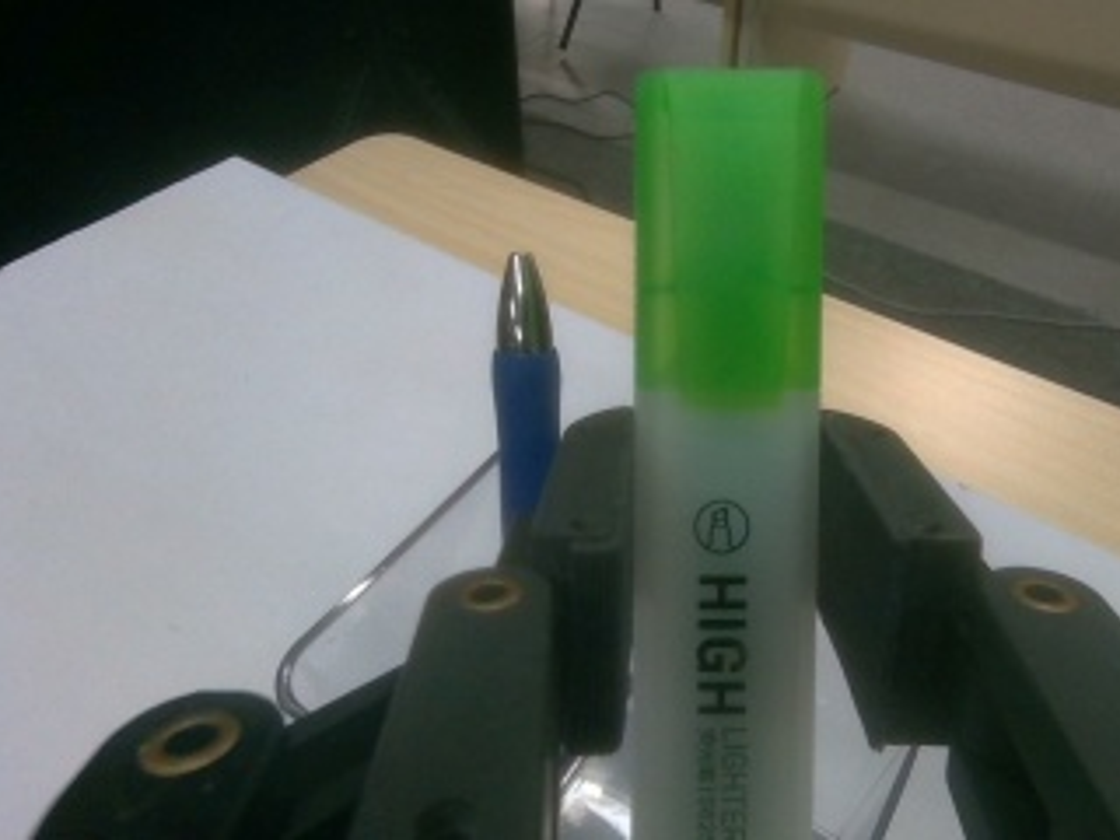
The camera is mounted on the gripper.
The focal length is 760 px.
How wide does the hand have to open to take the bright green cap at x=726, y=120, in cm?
1.9 cm
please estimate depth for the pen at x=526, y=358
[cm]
12.8 cm
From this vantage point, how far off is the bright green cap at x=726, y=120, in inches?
3.0 in
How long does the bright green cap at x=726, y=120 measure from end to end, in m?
0.033 m
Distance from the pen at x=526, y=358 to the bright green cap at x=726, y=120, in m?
0.063 m
